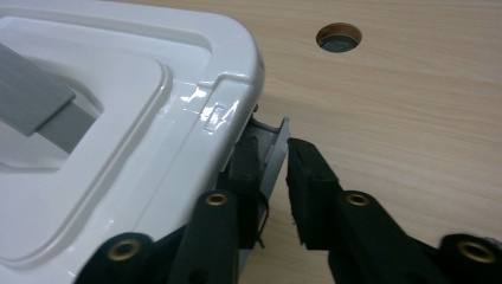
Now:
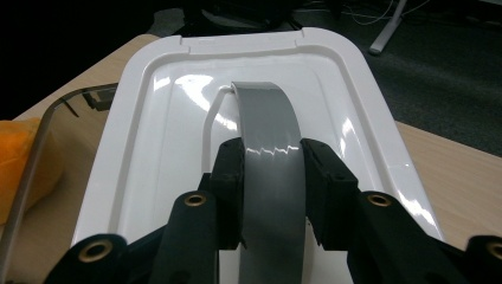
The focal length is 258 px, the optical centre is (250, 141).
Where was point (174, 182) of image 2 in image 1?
out of view
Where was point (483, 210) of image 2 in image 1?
[466, 61]
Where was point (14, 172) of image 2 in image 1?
out of view
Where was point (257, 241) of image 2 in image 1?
moved
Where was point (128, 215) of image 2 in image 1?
out of view
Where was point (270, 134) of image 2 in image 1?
out of view
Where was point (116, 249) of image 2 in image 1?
on the gripper
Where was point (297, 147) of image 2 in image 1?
moved
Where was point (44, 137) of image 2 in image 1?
out of view
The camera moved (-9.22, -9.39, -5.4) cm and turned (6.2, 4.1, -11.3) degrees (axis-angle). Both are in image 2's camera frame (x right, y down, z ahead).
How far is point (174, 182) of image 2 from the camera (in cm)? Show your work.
In image 1: out of view, so can't triangulate
Estimated depth ~ 17.3 cm
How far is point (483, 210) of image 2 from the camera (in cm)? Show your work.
In image 1: (466, 61)
Lens distortion: small
Without the rotation = (466, 61) rotated by (-6.2, -4.1, 11.3) degrees = (441, 133)
Parallax in y = 133 - 210 = -77 px
Pixels from centre = 133 - 141 = -8 px
Depth = (focal length * move down - pixels from centre * move ahead) / parallax = (258 * (-9.39) - (-8) * (-5.4)) / (-77) = (-2422.62 - 43.2) / (-77) = -2465.82 / (-77) = 32.0 cm
